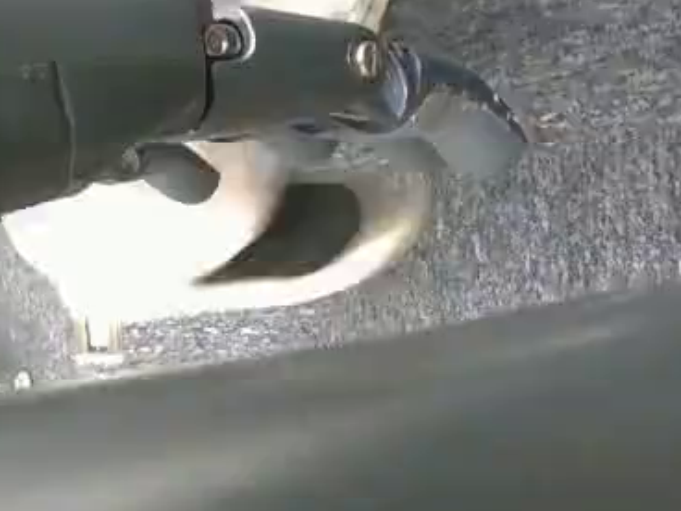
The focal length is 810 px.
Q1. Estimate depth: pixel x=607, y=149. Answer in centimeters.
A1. 57.4 cm

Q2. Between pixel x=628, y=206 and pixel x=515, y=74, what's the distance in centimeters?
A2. 12.8 cm

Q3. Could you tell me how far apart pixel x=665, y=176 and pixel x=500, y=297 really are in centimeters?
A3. 13.4 cm

